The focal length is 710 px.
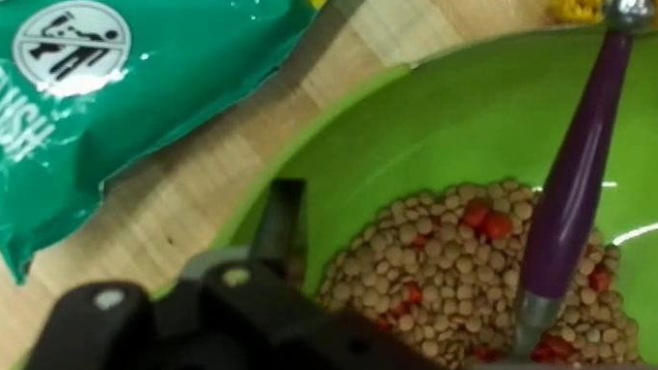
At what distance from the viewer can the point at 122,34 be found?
0.198m

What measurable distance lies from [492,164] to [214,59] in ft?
0.305

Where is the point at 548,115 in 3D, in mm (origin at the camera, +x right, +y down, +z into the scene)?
(66, -21, 211)

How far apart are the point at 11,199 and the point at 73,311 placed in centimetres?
10.5

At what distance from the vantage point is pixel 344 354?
91 mm

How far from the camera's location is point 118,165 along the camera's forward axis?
0.207 m

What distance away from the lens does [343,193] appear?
8.49 inches

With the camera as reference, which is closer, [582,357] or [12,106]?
[12,106]

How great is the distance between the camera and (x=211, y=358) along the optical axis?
11.6cm

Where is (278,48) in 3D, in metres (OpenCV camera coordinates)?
(-0.015, -0.041, 0.210)

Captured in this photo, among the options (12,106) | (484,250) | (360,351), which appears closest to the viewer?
(360,351)

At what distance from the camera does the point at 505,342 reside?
22.9cm

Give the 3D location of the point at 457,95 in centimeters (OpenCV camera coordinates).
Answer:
(3.5, -2.4, 19.1)

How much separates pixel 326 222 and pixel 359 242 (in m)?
0.016

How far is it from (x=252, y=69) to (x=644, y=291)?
0.495 feet

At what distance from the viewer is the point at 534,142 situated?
220 millimetres

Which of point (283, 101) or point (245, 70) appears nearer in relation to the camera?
point (245, 70)

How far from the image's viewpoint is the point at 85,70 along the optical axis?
195mm

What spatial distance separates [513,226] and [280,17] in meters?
0.099

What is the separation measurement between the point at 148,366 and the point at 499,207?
14.5 centimetres

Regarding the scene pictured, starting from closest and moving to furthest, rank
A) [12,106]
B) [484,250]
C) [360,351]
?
[360,351] → [12,106] → [484,250]

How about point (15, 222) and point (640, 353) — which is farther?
point (640, 353)

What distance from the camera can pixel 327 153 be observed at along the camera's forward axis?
0.586 feet
